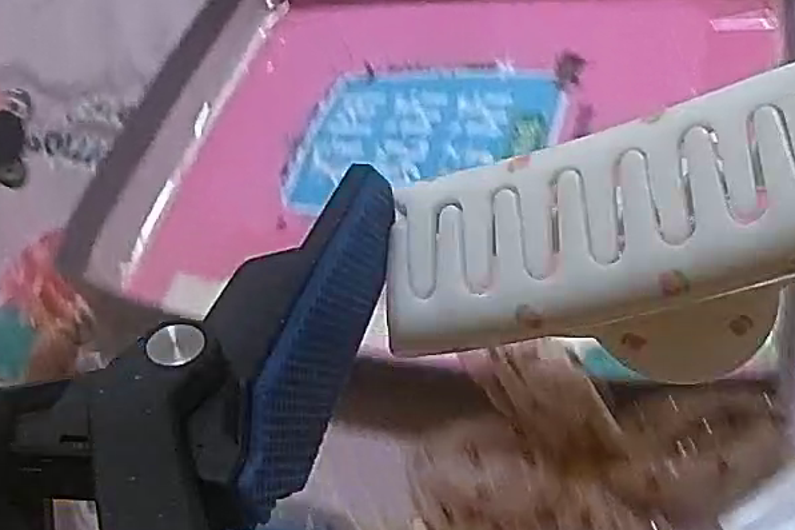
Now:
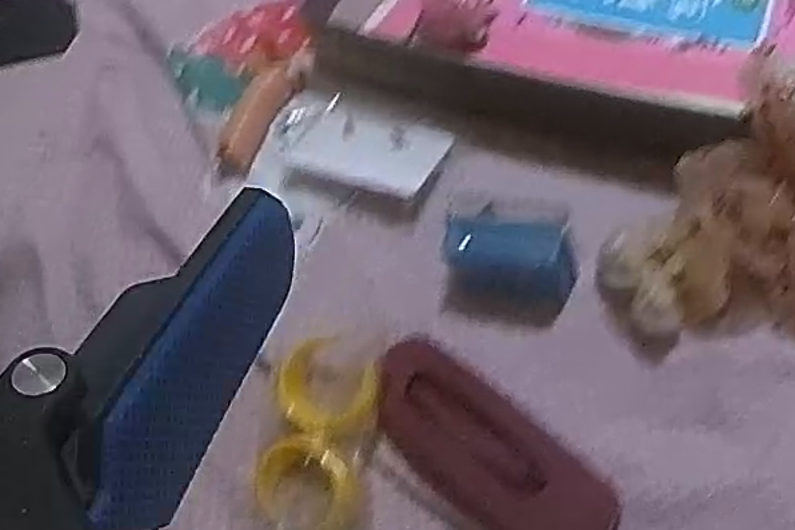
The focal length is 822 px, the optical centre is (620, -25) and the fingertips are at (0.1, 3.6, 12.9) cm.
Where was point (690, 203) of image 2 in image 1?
[439, 485]
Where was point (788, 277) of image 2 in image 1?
out of view
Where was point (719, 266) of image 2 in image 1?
out of view
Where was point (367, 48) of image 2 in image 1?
[124, 299]
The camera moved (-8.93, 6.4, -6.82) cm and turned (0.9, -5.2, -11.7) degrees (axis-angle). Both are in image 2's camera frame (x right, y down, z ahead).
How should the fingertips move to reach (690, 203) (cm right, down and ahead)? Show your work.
Match in image 1: (439, 485)
Lens distortion: too large to triangulate
Estimated depth ≈ 26.1 cm
Right of the camera ≈ 2.3 cm
Down from the camera ≈ 7.4 cm
From the fingertips = (right, down, depth) − fingertips = (2.3, 7.4, 26.1) − (0.1, 3.6, 12.9) = (2.2, 3.8, 13.2) cm
Between the fingers? no
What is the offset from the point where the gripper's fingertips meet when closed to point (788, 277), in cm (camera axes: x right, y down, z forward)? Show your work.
Match in image 1: out of view, so can't triangulate
Estimated depth ≈ 25.9 cm
Right of the camera ≈ 5.7 cm
Down from the camera ≈ 10.1 cm
From the fingertips = (right, down, depth) − fingertips = (5.7, 10.1, 25.9) − (0.1, 3.6, 12.9) = (5.6, 6.5, 13.0) cm
Between the fingers? no
